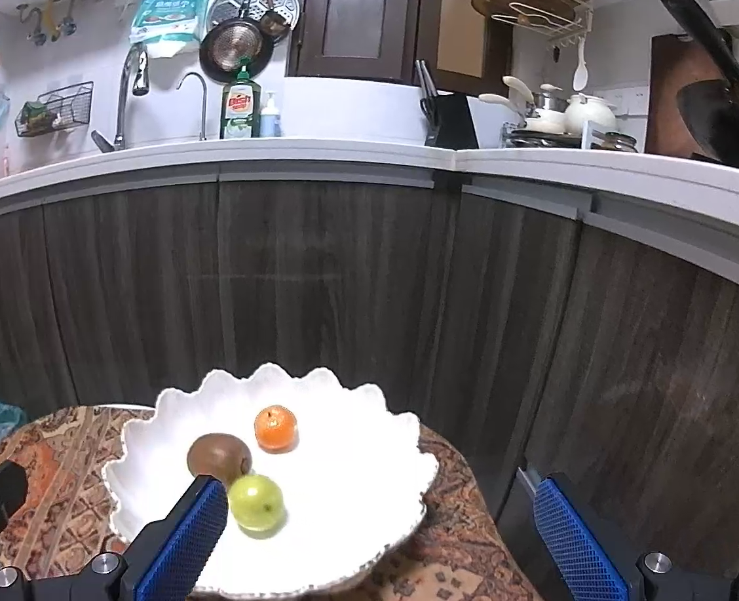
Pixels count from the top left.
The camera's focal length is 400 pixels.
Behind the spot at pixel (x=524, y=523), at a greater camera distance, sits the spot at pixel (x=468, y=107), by 66.2 cm.
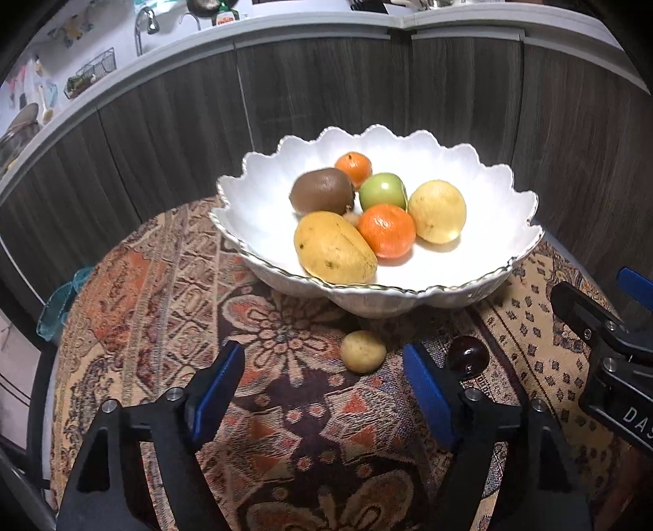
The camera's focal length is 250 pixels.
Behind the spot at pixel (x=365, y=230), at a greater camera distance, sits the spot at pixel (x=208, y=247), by 6.1 cm.
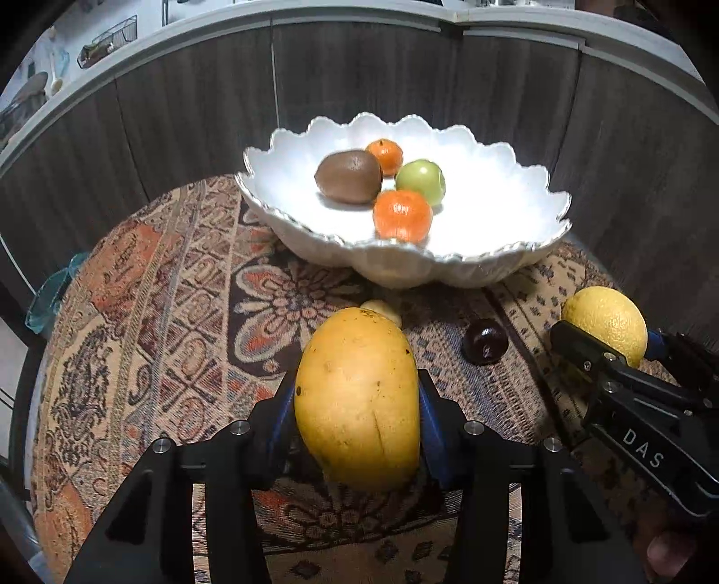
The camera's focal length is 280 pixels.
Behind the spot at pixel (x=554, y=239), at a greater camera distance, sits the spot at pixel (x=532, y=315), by 4.4 cm.
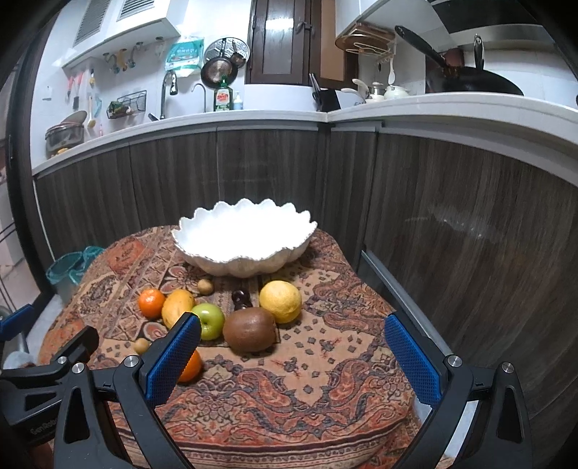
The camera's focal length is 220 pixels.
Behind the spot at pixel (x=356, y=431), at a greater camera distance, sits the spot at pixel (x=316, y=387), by 5.0 cm.
